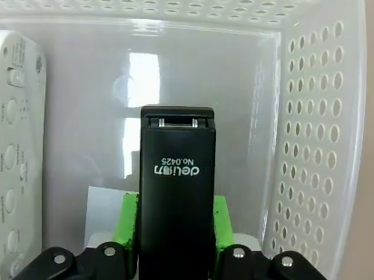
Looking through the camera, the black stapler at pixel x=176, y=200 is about 11cm away.
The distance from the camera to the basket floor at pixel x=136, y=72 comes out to 19cm.
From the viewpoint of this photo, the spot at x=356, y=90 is 13cm away.
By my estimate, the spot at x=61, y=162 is 19cm from the camera.
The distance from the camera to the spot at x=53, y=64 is 18cm.
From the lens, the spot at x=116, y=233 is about 12cm away.
